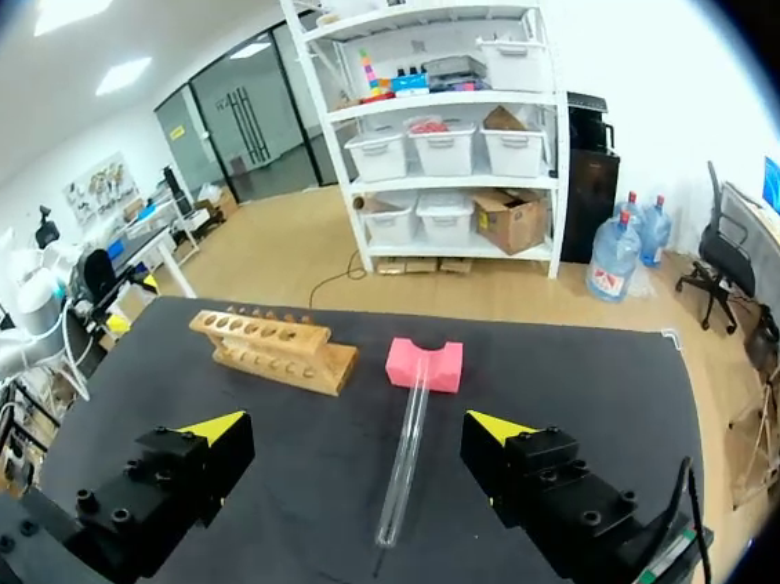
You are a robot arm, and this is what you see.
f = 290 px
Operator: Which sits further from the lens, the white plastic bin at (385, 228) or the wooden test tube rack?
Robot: the white plastic bin
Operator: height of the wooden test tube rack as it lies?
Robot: 8.6 centimeters
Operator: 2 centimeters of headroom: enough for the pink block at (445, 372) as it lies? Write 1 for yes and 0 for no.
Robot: 0
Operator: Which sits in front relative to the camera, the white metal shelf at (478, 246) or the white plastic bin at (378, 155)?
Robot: the white plastic bin
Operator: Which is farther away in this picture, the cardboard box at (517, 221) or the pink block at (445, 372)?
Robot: the cardboard box
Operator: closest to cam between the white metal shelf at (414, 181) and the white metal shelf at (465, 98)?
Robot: the white metal shelf at (465, 98)
